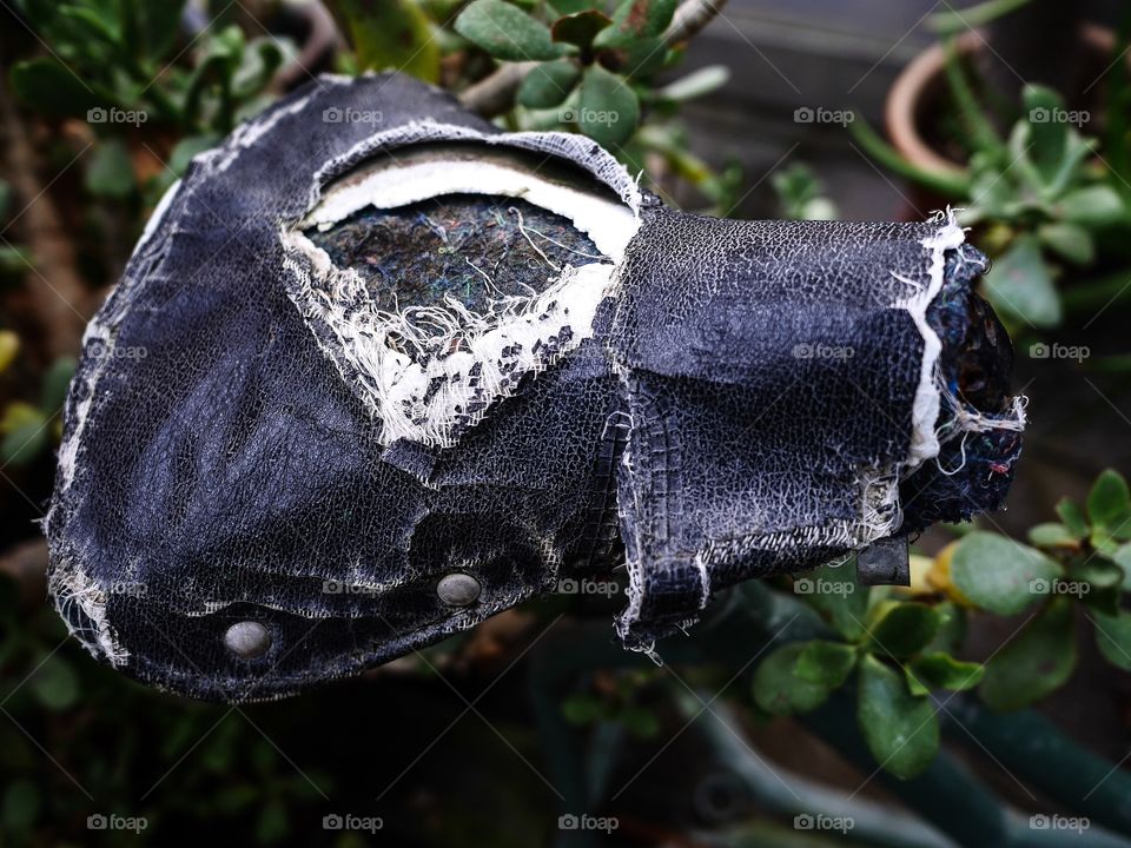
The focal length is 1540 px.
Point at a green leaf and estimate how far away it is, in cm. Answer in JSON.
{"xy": [895, 721], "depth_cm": 49.0}
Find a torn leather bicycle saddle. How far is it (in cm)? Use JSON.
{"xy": [491, 393], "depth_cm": 39.9}
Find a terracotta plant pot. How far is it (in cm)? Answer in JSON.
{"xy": [933, 94], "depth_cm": 94.5}
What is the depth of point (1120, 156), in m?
0.778
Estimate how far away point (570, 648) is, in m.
0.602
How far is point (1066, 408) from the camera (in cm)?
91.6
